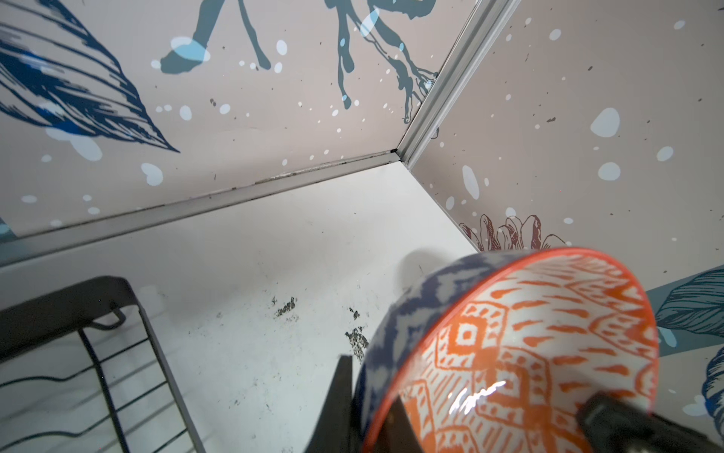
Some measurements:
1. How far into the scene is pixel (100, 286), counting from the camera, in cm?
approx. 17.4 centimeters
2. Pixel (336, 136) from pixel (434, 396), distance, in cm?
approx. 38.6 centimeters
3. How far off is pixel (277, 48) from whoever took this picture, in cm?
approx. 27.3 centimeters
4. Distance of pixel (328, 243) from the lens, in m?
approx. 0.345 meters
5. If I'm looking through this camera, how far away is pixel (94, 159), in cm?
approx. 24.2 centimeters
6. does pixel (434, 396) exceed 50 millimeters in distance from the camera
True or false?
true
